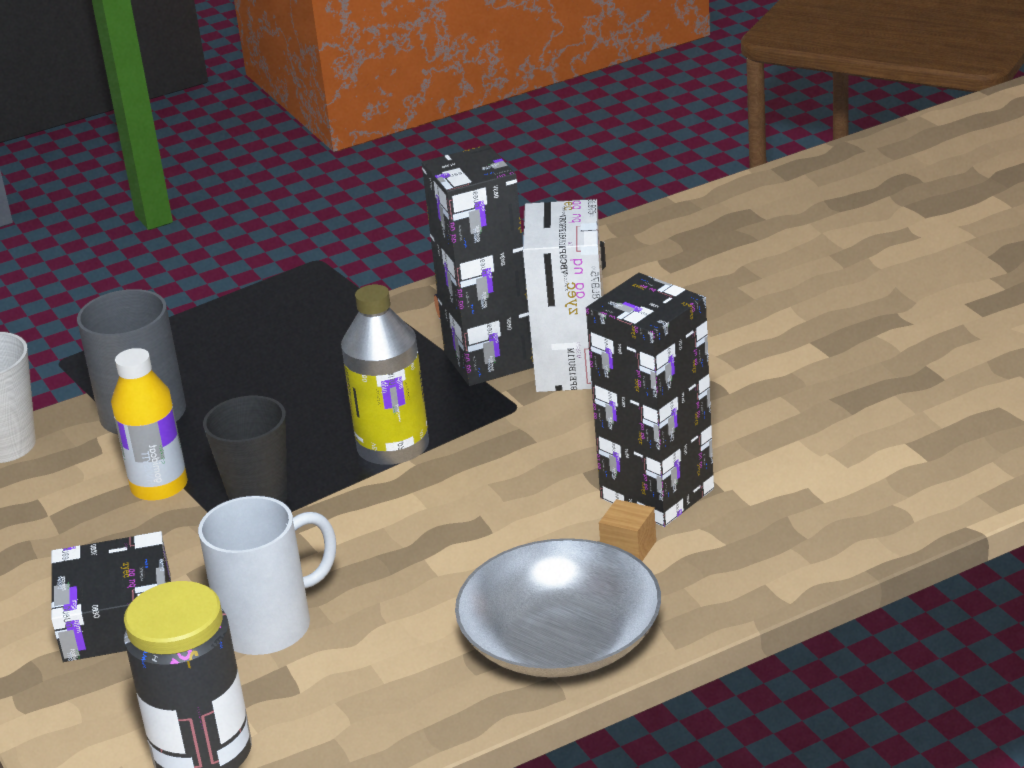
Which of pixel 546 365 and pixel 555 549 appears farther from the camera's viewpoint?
pixel 546 365

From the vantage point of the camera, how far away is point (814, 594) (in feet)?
5.846

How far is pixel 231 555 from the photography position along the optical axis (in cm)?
172.3

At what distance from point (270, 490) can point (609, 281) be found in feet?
1.582

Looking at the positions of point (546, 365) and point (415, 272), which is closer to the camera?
point (546, 365)

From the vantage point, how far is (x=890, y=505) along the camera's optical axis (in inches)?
73.80

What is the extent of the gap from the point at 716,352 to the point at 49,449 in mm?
642

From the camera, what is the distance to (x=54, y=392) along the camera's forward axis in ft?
11.960

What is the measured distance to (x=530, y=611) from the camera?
1.788 metres

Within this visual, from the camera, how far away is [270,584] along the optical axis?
174.4cm

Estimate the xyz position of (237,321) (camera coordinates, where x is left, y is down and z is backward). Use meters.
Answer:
(0.281, -0.064, -2.230)

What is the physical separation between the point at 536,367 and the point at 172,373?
34.4cm

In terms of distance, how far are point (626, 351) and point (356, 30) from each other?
8.286 feet

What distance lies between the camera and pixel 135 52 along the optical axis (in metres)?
3.922

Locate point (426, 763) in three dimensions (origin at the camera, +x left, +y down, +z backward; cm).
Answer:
(6.5, 28.8, -165.2)

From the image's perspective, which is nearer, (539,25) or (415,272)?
(415,272)

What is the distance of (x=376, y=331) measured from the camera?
192.9 centimetres
